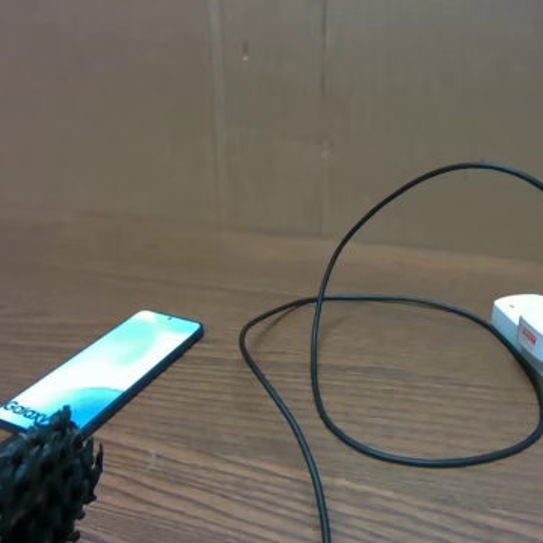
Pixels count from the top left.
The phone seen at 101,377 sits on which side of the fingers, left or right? left
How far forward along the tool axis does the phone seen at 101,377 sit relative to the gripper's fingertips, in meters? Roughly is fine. 0.24 meters
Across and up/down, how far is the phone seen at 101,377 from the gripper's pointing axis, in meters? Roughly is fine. 0.19 meters to the left, 0.16 meters down
